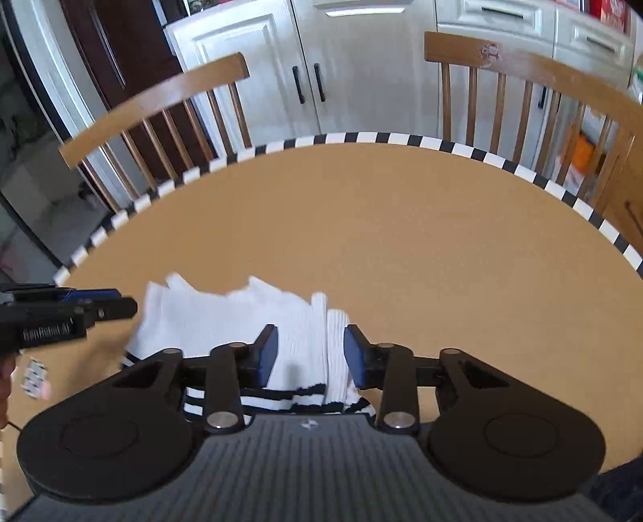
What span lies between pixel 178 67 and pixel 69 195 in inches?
76.41

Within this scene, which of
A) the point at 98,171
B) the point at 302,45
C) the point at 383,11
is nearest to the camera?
the point at 383,11

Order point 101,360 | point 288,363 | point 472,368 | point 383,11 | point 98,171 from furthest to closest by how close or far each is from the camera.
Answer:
point 98,171, point 383,11, point 101,360, point 288,363, point 472,368

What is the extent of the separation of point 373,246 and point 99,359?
0.996ft

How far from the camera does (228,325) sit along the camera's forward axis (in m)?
0.23

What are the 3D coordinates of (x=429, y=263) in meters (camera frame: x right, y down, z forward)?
(0.104, 0.001, 0.248)

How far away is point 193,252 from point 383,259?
200mm

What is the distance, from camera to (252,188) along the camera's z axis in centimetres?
36.4

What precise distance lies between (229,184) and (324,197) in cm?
13.9

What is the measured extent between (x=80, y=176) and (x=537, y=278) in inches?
116.51

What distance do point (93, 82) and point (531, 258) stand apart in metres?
2.17

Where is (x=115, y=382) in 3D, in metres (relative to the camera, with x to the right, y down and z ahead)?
(-0.053, 0.032, 0.064)

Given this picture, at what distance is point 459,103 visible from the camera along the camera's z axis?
818mm

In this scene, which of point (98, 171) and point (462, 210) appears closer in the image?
point (462, 210)

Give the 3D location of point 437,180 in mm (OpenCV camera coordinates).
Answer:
(145, -94, 312)

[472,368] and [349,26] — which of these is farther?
[349,26]

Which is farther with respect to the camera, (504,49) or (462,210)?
(504,49)

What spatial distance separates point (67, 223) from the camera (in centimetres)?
193.4

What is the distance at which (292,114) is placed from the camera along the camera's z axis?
0.98 m

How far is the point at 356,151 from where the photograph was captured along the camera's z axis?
1.227 ft

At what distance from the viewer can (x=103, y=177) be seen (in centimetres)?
161.3

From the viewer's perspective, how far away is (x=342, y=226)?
0.964 ft

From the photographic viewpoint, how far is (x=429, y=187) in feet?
1.00
